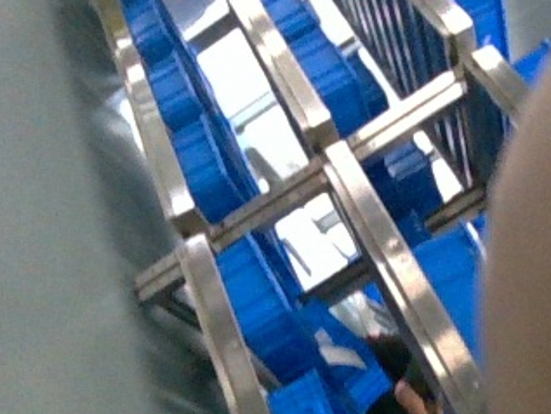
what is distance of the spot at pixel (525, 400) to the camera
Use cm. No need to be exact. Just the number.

6

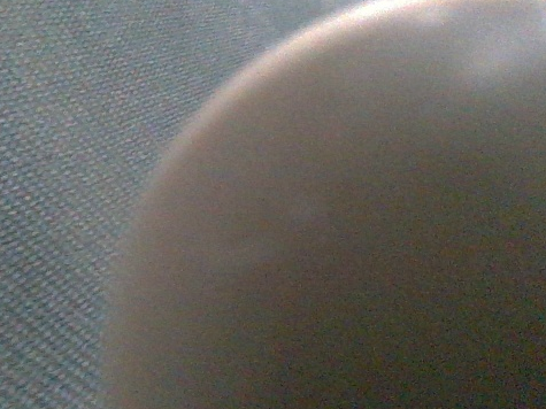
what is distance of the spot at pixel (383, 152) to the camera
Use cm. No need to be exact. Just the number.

5

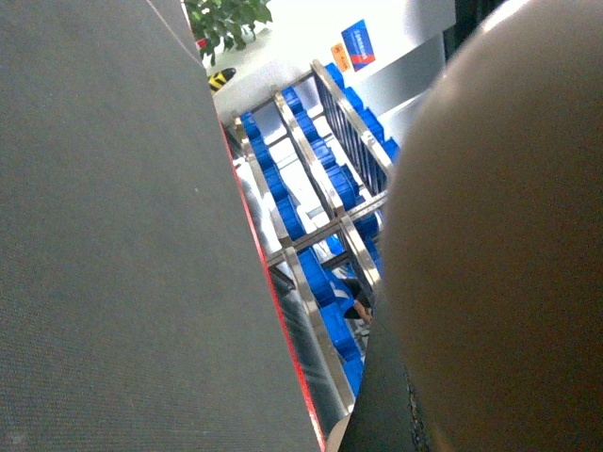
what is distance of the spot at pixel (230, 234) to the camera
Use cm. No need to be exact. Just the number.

70

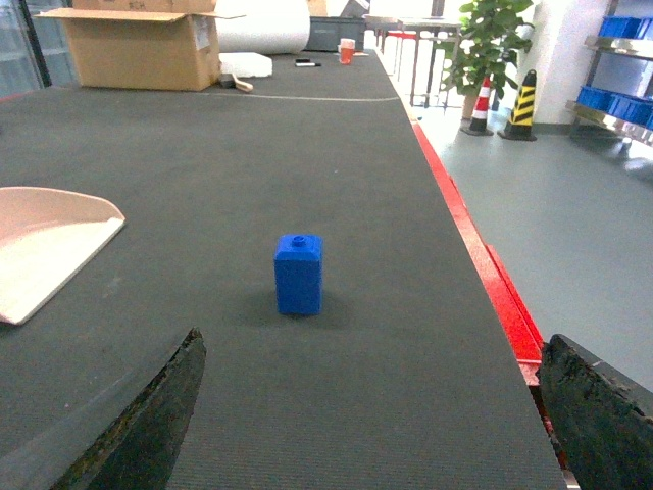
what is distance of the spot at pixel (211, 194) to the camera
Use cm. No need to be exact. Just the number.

70

